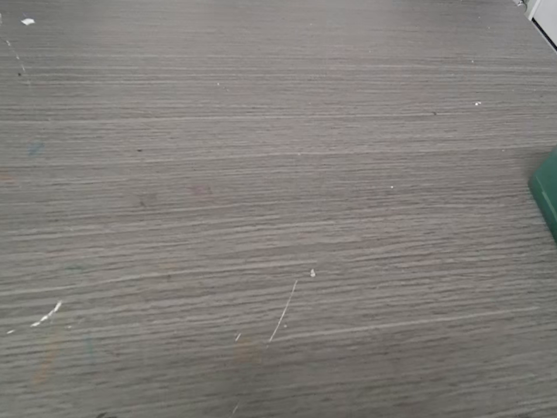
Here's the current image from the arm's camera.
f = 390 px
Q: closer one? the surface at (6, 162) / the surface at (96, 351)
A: Measured from the camera, the closer of the surface at (6, 162) and the surface at (96, 351) is the surface at (96, 351).
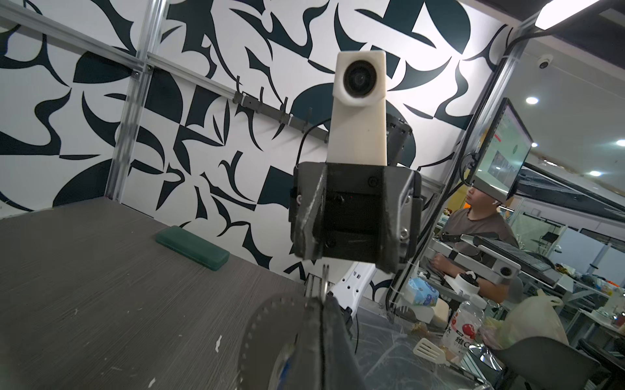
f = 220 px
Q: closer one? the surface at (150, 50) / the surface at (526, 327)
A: Measured from the camera, the closer of the surface at (150, 50) and the surface at (526, 327) is the surface at (150, 50).
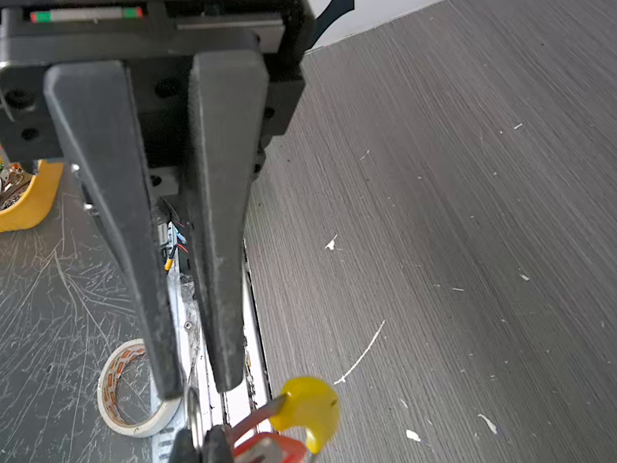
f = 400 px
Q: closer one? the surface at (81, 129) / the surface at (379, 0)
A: Measured from the camera, the closer of the surface at (81, 129) and the surface at (379, 0) is the surface at (81, 129).
